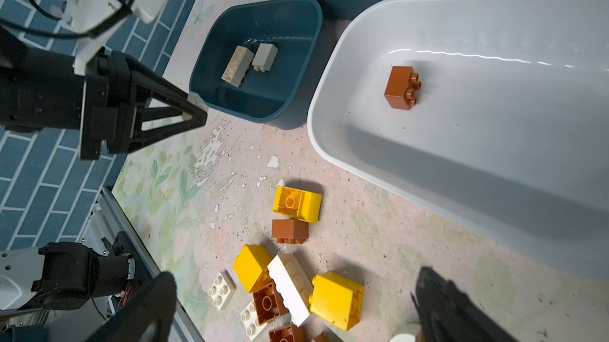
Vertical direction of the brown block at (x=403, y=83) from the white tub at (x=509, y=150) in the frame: up
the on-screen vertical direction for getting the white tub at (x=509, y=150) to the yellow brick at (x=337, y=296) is down
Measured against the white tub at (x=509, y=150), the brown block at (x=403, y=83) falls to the left in the image.
